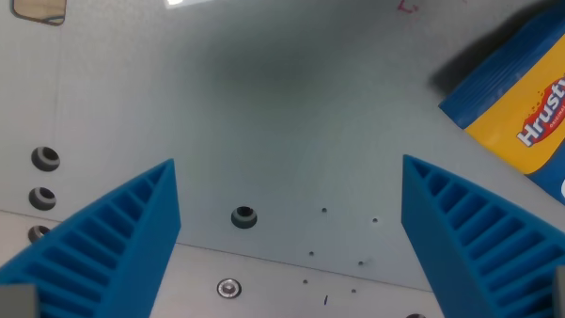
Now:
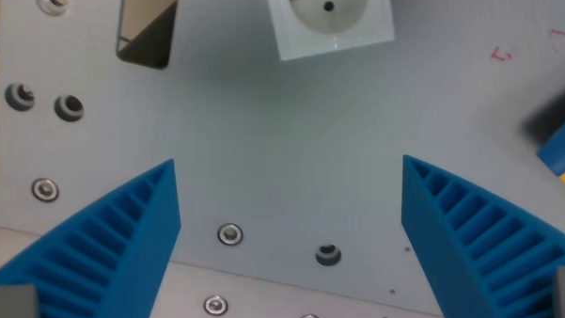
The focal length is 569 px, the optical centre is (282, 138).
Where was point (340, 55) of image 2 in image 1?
[243, 8]
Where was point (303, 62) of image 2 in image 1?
[205, 16]
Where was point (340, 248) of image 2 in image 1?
[258, 211]
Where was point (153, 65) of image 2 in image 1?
[49, 21]
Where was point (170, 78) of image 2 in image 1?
[68, 34]
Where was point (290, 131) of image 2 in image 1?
[198, 89]
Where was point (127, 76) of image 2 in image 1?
[23, 33]
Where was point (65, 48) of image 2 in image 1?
out of view
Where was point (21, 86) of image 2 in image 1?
out of view
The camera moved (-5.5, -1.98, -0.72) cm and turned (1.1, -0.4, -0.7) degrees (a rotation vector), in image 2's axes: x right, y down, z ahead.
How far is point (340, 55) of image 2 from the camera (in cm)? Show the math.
Match in image 1: (243, 8)
Lens distortion: small
With the camera's turn undone = (243, 8) rotated by (-1.1, 0.4, 0.7) degrees = (249, 19)
Parallax in x = 249 − 340 = -91 px
Pixels from centre = 249 − 282 = -33 px
Depth = (focal length × move right − pixels from centre × move ahead) ÷ parallax = (569 × (-5.5) − (-33) × (-0.72)) ÷ (-91) = (-3129.5 − 23.76) ÷ (-91) = -3153.26 ÷ (-91) = 34.7 cm
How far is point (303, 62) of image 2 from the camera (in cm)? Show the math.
Match in image 1: (205, 16)
Lens distortion: small
With the camera's turn undone = (205, 16) rotated by (-1.1, 0.4, 0.7) degrees = (211, 27)
Parallax in x = 211 − 303 = -92 px
Pixels from centre = 211 − 282 = -71 px
Depth = (focal length × move right − pixels from centre × move ahead) ÷ parallax = (569 × (-5.5) − (-71) × (-0.72)) ÷ (-92) = (-3129.5 − 51.12) ÷ (-92) = -3180.62 ÷ (-92) = 34.6 cm
